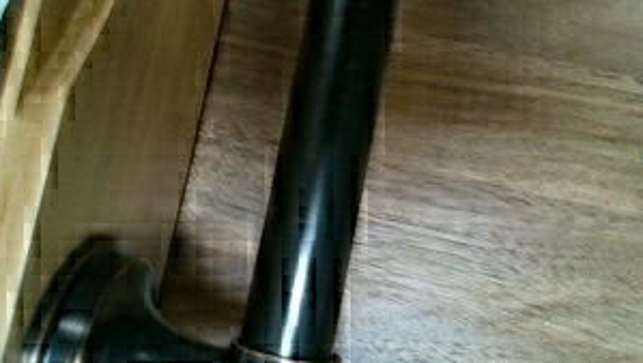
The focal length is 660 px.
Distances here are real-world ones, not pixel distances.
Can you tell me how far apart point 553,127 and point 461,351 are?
78mm

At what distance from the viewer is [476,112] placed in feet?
0.72

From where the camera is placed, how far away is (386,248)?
0.712 ft

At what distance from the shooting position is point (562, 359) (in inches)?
8.26

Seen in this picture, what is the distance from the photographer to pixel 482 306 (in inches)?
8.39

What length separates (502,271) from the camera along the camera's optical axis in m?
0.21

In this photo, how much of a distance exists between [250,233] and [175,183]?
0.100 ft

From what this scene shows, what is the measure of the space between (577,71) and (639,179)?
0.131ft

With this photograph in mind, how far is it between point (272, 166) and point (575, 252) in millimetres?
102

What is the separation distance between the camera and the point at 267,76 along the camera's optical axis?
0.743 feet

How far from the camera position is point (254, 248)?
222mm

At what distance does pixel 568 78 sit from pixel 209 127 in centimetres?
12.1

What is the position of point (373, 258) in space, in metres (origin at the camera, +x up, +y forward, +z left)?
(-0.025, 0.217, -0.017)

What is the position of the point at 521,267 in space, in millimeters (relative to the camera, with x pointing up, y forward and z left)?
(-27, 213, -64)

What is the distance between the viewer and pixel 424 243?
8.51 inches

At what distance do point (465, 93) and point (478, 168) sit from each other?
25mm

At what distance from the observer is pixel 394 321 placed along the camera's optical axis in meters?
0.21

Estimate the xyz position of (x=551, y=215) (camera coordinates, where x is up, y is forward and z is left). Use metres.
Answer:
(-0.011, 0.214, -0.074)
